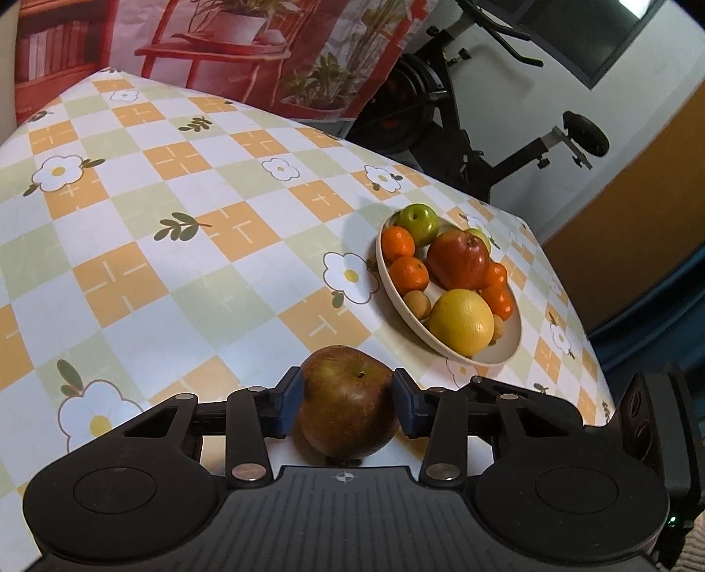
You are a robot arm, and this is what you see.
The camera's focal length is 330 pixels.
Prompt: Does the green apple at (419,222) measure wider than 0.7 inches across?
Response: yes

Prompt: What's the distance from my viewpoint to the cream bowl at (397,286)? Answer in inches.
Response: It's 11.3 inches away.

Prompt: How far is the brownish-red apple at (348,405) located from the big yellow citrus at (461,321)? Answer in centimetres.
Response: Somewhere around 14.7 centimetres.

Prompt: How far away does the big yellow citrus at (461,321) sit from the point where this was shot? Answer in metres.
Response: It's roughly 0.256 metres from the lens.

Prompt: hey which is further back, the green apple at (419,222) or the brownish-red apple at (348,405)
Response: The farther one is the green apple.

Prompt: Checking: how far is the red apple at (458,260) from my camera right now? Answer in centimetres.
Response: Roughly 30.4 centimetres from the viewpoint.

